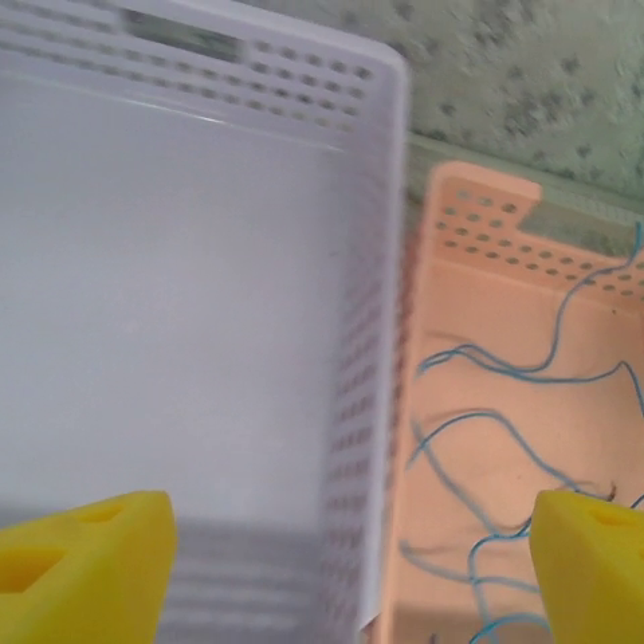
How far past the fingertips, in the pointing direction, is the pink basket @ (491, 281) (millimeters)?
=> 270 millimeters
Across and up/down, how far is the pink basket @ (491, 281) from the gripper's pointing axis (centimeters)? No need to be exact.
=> 10 centimeters right, 6 centimeters down
